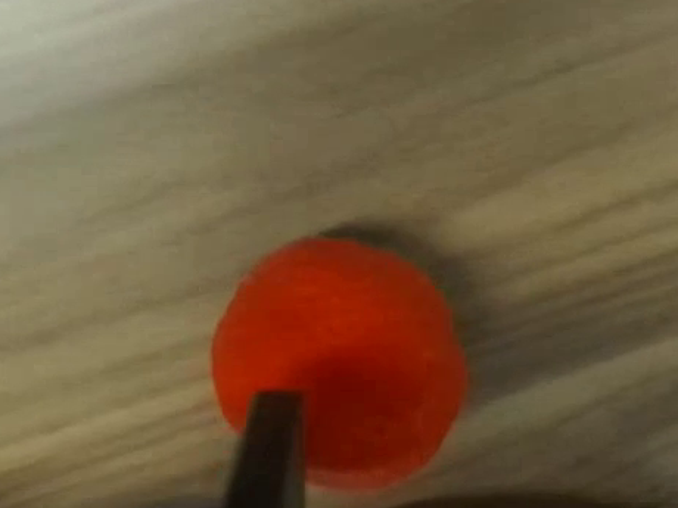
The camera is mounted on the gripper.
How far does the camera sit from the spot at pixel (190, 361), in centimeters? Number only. 21.8
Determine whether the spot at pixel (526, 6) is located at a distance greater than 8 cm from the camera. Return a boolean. True
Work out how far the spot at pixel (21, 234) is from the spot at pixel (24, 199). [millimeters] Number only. 7
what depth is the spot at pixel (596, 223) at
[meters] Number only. 0.208
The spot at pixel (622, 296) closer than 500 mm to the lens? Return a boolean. True
